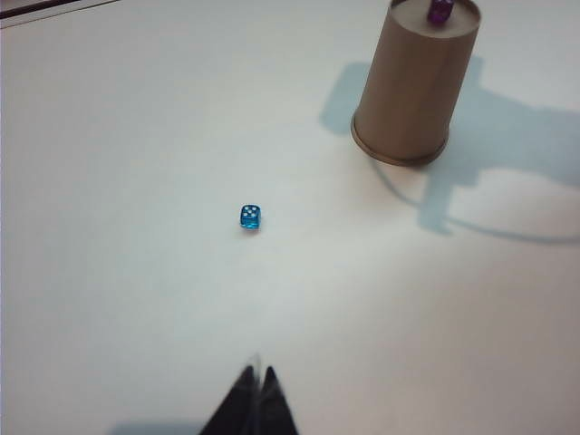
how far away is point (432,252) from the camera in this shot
25.9 cm
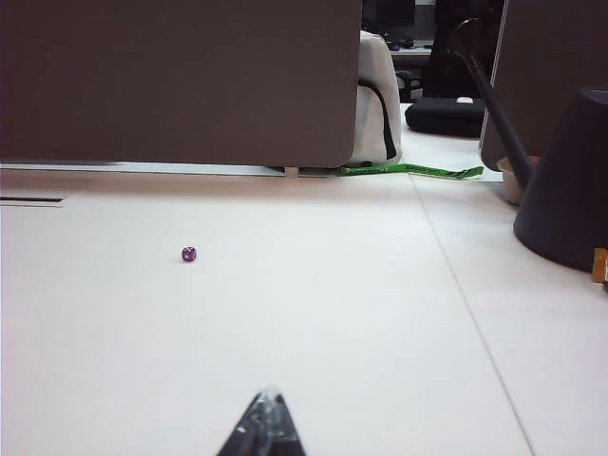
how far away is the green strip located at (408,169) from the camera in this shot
76.7 cm
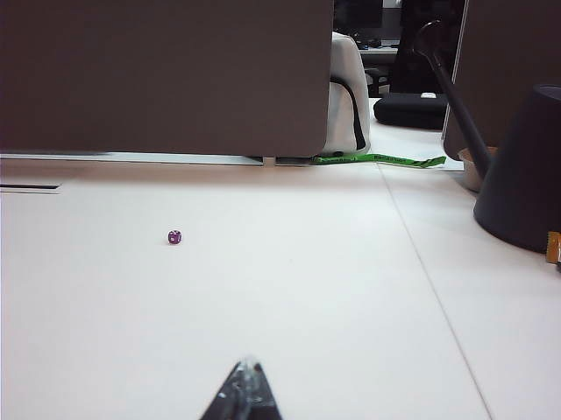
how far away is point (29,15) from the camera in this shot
61.7 cm
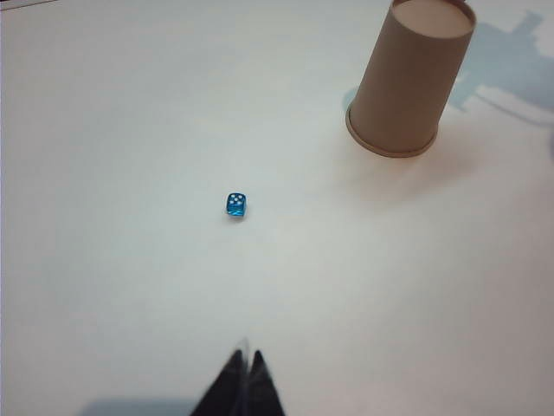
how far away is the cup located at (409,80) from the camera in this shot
24.9 cm
